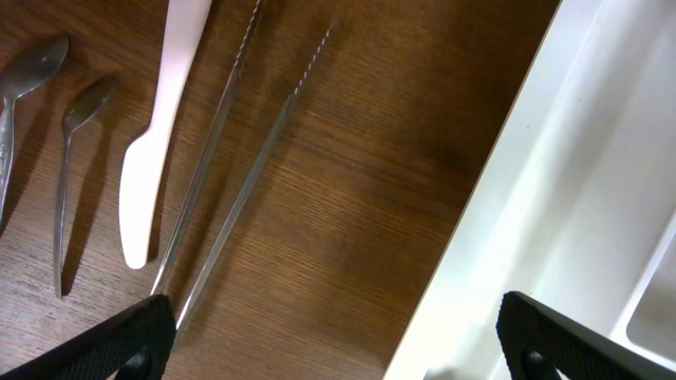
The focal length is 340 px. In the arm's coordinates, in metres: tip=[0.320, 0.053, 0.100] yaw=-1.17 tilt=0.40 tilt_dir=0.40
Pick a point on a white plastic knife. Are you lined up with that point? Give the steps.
White plastic knife: at (149, 144)
Where the gripper would land: (336, 237)
Offset right in the image ~ -0.107 m
Offset up in the image ~ 0.053 m
Image right, in the arm's axes = (cos(yaw), sin(yaw)) = (cos(-1.17), sin(-1.17)) = (0.390, -0.921)
Image up, in the arm's axes = (-sin(yaw), cos(yaw)) = (0.921, 0.390)
Move = offset right * image right + offset up * image up = -0.107 * (0.390, -0.921) + 0.053 * (0.921, 0.390) = (0.007, 0.119) m
Goal = tip + move = (0.320, 0.053) + (0.007, 0.119) = (0.327, 0.172) m
Length of the move = sqrt(0.007**2 + 0.119**2) = 0.119 m
Lined up (within 0.02 m)? 0.119 >= 0.02, so no
